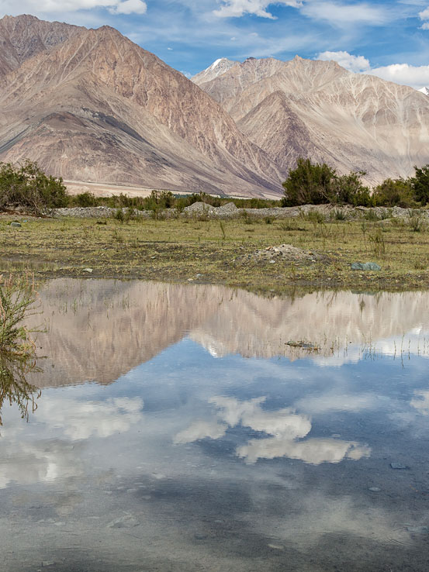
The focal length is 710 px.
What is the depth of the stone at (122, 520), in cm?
466.4
